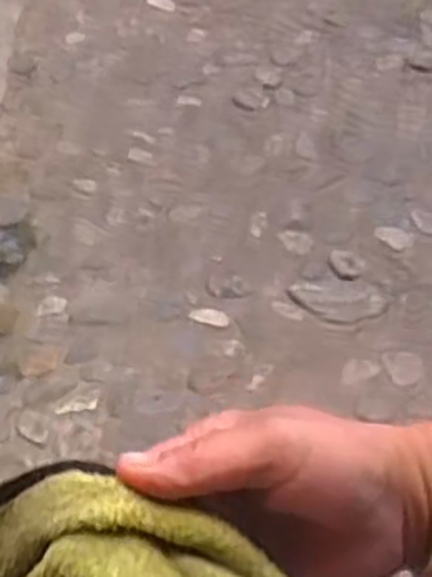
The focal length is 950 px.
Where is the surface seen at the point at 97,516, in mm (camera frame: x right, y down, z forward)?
(-42, 80, 330)

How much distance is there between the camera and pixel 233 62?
2.80 metres

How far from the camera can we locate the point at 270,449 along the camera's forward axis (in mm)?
340

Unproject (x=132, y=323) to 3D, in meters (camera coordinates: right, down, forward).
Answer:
(-0.176, 0.073, 1.973)

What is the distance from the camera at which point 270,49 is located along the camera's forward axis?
288.5 centimetres

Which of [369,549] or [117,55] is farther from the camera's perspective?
[117,55]

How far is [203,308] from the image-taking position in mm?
2010

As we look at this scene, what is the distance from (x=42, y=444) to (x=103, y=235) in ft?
2.17

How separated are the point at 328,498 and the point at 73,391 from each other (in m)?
1.50

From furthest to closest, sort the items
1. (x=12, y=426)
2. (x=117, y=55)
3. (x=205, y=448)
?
(x=117, y=55) → (x=12, y=426) → (x=205, y=448)

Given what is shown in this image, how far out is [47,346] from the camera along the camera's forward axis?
1902 millimetres

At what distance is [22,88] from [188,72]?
1.575ft

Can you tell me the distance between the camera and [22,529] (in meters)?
0.34

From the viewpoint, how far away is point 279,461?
13.38 inches

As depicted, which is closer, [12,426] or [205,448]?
[205,448]

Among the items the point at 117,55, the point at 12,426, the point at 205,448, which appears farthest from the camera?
the point at 117,55

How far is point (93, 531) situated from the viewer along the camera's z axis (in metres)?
0.33

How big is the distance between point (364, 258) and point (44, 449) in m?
0.89

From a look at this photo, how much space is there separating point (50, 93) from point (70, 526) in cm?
239.3

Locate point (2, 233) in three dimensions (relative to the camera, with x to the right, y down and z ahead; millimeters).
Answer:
(-490, -126, 2145)

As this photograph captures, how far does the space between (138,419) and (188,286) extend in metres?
0.40

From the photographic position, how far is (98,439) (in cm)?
170.4
